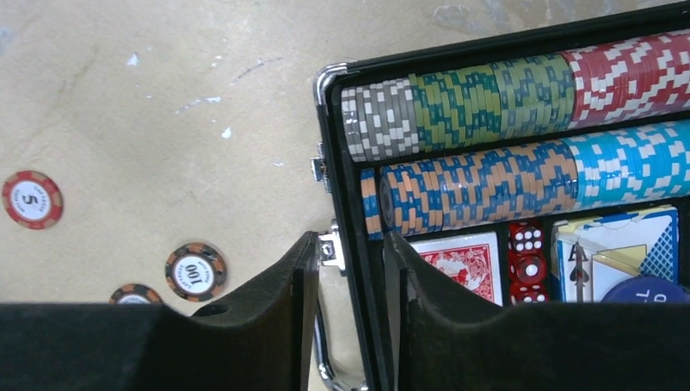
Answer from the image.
How far does the camera sit from the spot at pixel column 126, row 96? A rough figure will do.
Answer:
around 0.24 m
Work out how far the red-backed card deck at column 461, row 260 is from the spot at pixel column 194, row 58. A rough figure will do.
Answer:
around 0.20 m
How far from the camera would you say the red-backed card deck at column 461, row 260 is? A rough figure will do.
Answer:
around 0.21 m
distance camera the spot at pixel column 138, row 176
A rough figure will do.
Answer:
around 0.25 m
depth from camera for the spot at pixel column 284, row 154
A rough figure will do.
Answer:
around 0.23 m
Work out which of the spot at pixel column 641, row 54 and the spot at pixel column 194, row 58 is closer to the camera.
Answer:
the spot at pixel column 641, row 54
Give an estimate of the distance between the spot at pixel column 284, row 154 and the spot at pixel column 641, row 54. A rough figure will do.
Answer:
around 0.19 m
